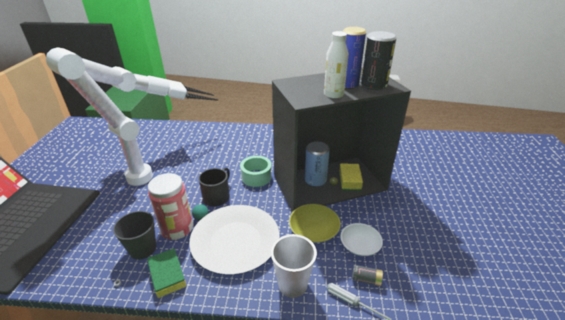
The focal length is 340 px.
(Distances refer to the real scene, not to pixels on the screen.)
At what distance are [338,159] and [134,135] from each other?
2.030ft

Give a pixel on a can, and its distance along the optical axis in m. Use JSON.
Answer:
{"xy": [378, 60], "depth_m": 0.775}

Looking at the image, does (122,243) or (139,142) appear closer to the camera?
(122,243)

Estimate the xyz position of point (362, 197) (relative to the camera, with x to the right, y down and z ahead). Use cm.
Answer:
(23.2, 10.7, 97.8)

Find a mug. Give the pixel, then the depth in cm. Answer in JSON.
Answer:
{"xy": [214, 191], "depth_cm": 91.6}

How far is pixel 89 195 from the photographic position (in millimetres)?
969

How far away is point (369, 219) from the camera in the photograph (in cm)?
90.4

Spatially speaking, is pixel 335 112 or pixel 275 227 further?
pixel 335 112

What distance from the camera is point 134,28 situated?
98.92 inches

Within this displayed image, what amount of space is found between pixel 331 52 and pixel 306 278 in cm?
47.9

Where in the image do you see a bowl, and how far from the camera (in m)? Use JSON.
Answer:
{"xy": [314, 223], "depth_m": 0.890}

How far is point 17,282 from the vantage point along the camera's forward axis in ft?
2.435

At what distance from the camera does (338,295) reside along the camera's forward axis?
0.712 metres

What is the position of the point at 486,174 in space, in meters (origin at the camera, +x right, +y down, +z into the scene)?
(0.640, 0.045, 1.061)

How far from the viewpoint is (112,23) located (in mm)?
2503

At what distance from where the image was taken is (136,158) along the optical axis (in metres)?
0.987

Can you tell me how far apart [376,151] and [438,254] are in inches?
13.04

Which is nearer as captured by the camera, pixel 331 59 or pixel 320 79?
pixel 331 59

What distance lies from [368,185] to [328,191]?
12.5 centimetres

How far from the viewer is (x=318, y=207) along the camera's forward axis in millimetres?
905
